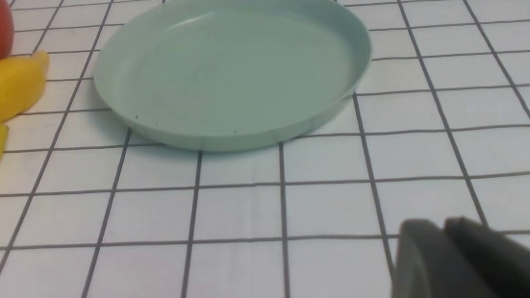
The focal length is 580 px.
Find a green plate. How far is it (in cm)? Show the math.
Pixel: (227, 69)
Endpoints: (95, 69), (365, 69)
Span in pixels = 365 - 95 = 270 px
True span ~ 18.7 cm
Distance from the camera = focal length * true span / span in pixels = 580 * 18.7 / 270 = 40.2 cm
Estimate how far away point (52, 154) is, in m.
0.374
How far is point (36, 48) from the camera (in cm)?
49.4
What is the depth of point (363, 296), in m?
0.269
